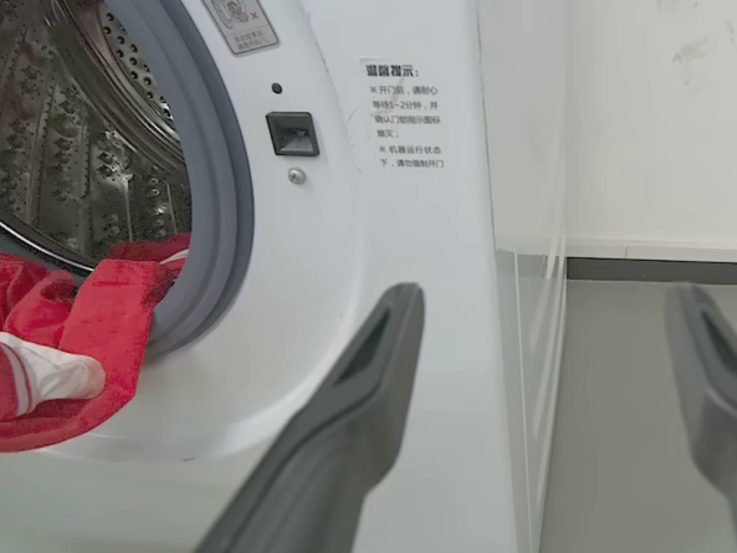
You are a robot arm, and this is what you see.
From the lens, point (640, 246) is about 34.9 in away.
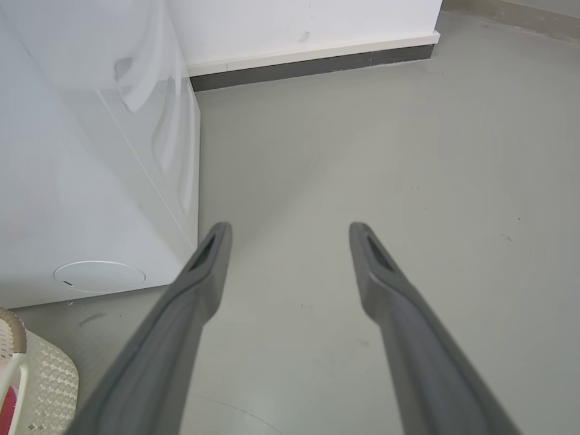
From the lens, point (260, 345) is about 17.2 in away.
